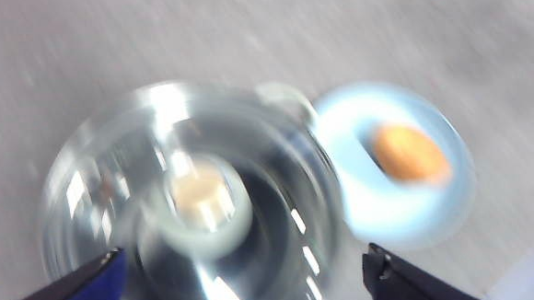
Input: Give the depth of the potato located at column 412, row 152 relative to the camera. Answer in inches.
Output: around 18.3 in
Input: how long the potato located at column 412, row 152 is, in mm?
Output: around 89 mm
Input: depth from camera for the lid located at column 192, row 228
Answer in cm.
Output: around 29.6 cm
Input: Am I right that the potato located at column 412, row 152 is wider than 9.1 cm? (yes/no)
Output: no
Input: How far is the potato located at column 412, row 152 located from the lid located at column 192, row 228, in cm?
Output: around 28.5 cm
